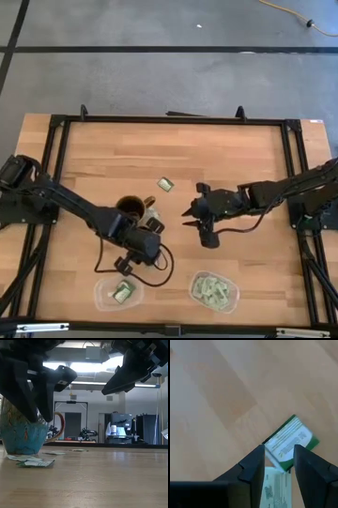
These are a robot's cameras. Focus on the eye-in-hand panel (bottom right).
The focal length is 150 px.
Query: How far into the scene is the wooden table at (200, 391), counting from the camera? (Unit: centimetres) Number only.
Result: 19.5
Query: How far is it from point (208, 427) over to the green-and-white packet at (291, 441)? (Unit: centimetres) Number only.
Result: 9.9
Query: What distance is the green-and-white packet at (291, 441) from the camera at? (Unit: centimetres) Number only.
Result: 15.6
